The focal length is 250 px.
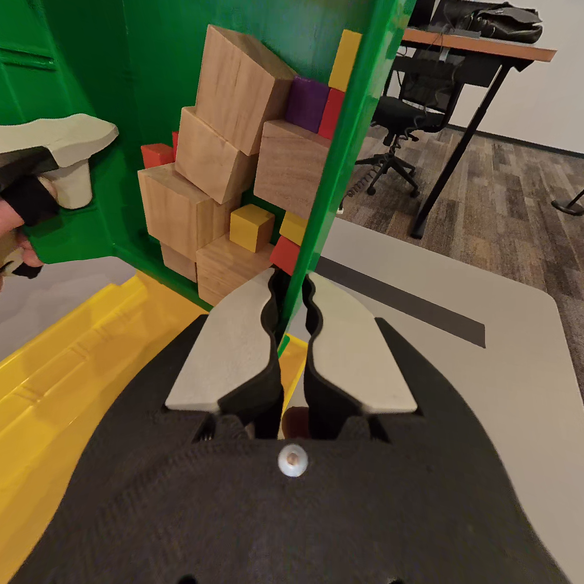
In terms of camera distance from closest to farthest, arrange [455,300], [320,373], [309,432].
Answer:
[320,373]
[309,432]
[455,300]

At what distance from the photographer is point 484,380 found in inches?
12.91

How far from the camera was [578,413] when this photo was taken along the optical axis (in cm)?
30.9

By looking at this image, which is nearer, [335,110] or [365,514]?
[365,514]

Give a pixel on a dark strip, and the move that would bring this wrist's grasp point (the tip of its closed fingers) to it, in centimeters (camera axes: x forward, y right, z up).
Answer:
[401, 303], offset (25.9, 18.0, -2.9)

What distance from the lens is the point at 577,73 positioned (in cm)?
267.8

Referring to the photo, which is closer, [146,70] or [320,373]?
[320,373]

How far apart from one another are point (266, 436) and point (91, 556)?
0.231 metres

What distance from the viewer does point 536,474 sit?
26.2cm

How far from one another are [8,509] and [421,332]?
1.592ft

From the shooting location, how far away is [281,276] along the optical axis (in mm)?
129

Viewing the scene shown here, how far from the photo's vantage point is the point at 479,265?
5.168ft

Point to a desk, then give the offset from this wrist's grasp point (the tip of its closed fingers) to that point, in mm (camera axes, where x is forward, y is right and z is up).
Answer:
(474, 47), offset (828, 723, 959)

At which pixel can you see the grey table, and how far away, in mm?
[474,394], 314 mm

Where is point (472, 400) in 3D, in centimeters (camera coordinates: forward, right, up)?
(30.9, 22.7, -13.6)

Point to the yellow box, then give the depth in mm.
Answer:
(63, 363), 230 mm

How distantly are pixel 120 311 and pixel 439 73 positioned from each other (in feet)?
5.151

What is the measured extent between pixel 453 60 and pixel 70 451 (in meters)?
1.759

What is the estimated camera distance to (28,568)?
39 millimetres

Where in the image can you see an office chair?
(401, 126)

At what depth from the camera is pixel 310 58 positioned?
0.122m

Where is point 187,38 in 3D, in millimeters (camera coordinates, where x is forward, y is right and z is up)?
(149, -64, 154)
